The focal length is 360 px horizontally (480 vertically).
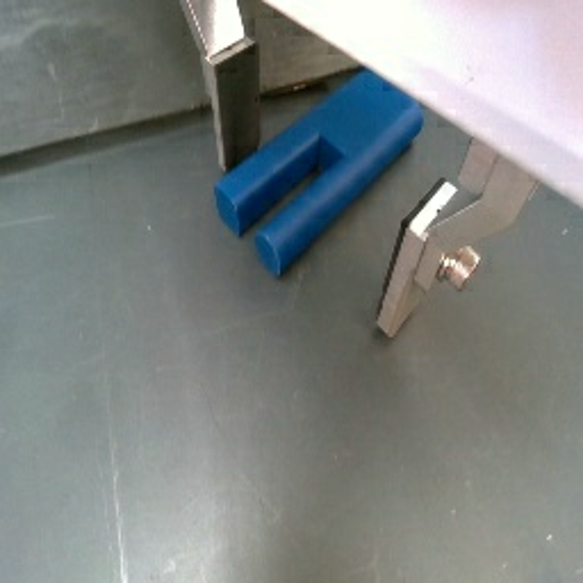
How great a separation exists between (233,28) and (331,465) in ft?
0.43

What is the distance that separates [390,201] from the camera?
164 millimetres

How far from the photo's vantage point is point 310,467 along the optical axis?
111 mm

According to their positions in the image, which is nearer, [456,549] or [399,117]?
[456,549]

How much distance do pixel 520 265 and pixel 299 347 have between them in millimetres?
99

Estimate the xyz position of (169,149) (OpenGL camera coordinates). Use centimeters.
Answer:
(-5.8, 5.5, -17.9)

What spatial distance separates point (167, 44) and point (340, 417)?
15.4 cm

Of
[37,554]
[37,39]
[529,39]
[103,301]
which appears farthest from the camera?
[37,39]

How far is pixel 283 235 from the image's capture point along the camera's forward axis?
13.5 cm

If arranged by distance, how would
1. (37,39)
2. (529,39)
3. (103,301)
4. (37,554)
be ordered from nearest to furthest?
(529,39)
(37,554)
(103,301)
(37,39)

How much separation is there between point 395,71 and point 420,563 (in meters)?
0.10

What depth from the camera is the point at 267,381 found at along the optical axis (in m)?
0.12

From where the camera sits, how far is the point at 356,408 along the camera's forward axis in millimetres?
120

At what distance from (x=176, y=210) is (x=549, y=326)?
0.16m

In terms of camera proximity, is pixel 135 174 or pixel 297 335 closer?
pixel 297 335

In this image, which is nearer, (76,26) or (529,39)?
(529,39)

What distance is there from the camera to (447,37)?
6.7 cm

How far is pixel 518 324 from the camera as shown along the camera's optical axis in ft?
0.45

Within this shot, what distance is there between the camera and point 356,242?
153mm

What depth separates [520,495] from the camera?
0.11 metres

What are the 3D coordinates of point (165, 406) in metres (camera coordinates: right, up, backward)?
(-0.040, -0.028, -0.119)

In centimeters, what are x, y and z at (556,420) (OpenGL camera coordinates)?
(9.2, -3.2, -11.9)

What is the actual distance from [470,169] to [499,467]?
0.07 m
